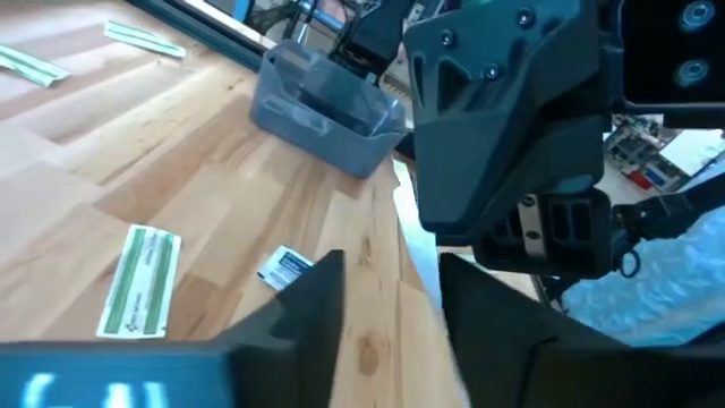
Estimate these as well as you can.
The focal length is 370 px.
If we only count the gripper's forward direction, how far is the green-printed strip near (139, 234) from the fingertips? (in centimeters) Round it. 15
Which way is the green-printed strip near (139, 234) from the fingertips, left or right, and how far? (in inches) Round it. 7 to the left
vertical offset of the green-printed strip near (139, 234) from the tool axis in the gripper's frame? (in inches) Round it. 2 down
